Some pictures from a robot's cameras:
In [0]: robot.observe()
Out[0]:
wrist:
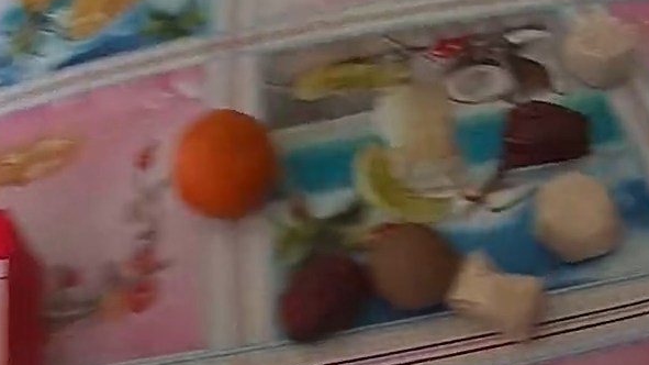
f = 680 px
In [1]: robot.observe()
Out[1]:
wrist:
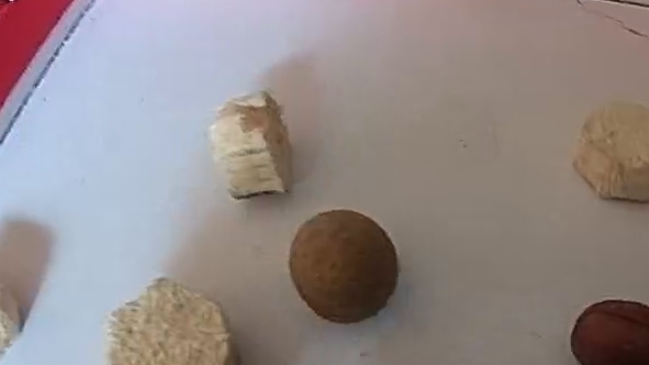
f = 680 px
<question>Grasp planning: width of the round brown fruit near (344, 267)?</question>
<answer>2 cm</answer>
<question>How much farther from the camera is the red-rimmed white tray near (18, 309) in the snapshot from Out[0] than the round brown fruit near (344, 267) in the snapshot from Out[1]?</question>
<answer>4 cm</answer>
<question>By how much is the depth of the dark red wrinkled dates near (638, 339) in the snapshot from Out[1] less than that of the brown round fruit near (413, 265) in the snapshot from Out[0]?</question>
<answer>5 cm</answer>
